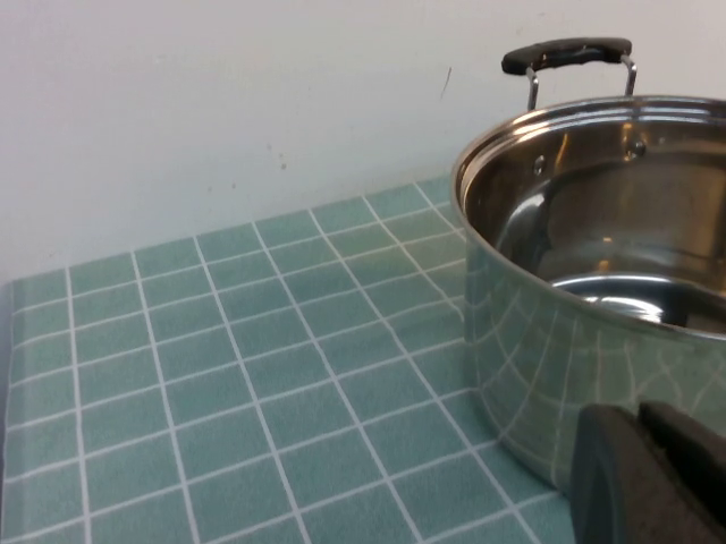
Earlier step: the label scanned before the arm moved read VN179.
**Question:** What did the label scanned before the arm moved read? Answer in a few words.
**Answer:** It read VN179.

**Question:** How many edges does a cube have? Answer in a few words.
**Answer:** Twelve edges

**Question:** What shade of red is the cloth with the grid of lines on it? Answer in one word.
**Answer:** Green

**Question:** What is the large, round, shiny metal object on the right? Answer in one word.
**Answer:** Pot

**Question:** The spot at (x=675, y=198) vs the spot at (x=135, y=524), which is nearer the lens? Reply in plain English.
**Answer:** The spot at (x=135, y=524) sits closer.

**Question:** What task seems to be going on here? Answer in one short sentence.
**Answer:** The gripper seems to be working near a large metal pot, perhaps to put something in it or move it.

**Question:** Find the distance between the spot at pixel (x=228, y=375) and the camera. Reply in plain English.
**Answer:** That's 44.7 cm.

